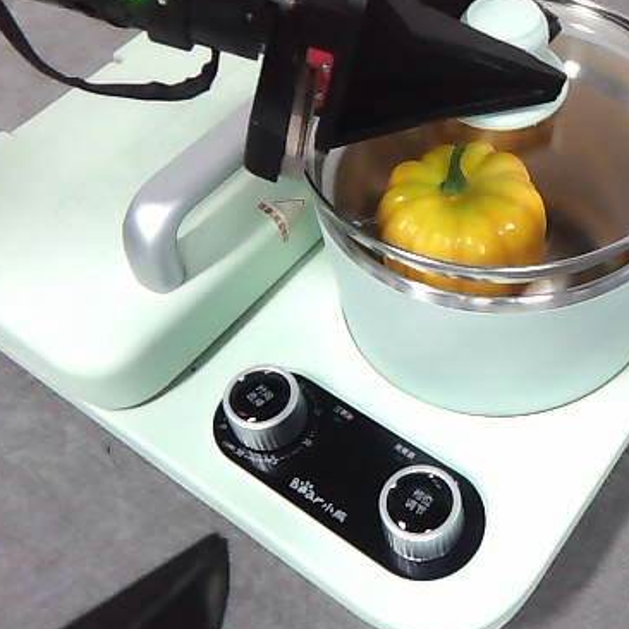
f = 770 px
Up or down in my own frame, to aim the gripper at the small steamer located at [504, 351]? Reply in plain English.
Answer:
To aim directly at the small steamer located at [504, 351], the end effector must shift, in its own frame, down.
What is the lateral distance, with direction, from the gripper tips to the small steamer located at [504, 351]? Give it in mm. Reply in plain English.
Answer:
The side-to-side move that centers the gripper on the small steamer located at [504, 351] is 29 millimeters to the right.
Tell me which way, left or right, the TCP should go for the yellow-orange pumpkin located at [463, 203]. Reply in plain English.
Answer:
The yellow-orange pumpkin located at [463, 203] is positioned to the gripper's right.
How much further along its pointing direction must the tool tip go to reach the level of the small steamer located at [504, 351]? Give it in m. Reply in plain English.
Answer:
Depth-wise, along the approach, the small steamer located at [504, 351] lies in front of the fingers by 0.180 meters.
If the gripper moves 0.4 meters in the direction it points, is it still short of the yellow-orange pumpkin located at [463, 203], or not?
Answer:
No.
